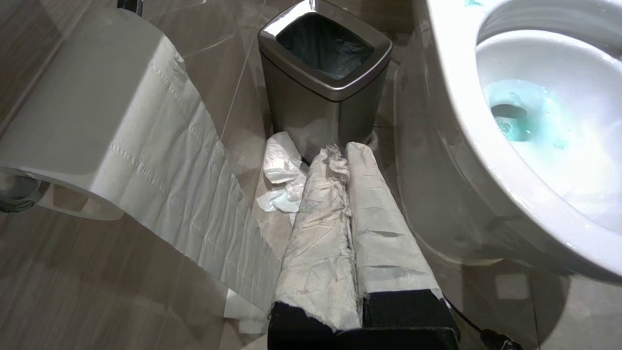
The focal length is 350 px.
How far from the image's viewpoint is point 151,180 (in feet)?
0.644

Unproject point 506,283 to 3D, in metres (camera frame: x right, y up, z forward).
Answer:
(0.401, -0.222, 0.718)

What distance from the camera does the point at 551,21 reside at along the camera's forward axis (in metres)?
0.548

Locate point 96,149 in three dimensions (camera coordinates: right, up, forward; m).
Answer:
(-0.099, 0.012, 0.160)

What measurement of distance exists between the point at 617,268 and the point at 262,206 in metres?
0.629

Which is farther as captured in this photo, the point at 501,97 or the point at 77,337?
the point at 501,97

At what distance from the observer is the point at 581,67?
1.844 feet

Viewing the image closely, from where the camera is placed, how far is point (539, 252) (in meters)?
0.388

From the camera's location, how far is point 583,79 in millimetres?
564

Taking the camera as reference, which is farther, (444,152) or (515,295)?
(515,295)

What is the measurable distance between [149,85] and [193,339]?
46.4cm

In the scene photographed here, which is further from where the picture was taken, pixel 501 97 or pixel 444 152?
pixel 501 97

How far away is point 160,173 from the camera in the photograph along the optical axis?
205 millimetres

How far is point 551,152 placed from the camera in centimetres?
57.0

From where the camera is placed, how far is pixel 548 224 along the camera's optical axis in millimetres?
344

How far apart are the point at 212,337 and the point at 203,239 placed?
426mm

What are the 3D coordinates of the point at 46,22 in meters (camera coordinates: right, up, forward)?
(-0.170, 0.098, 0.223)

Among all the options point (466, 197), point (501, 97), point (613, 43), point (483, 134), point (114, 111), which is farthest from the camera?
point (501, 97)

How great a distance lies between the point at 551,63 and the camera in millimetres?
581

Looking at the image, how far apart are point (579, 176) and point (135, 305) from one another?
622 mm

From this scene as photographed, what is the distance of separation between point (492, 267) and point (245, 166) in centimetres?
55.8

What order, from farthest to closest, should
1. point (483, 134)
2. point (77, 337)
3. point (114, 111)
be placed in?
point (483, 134), point (77, 337), point (114, 111)

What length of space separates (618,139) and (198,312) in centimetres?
68.0
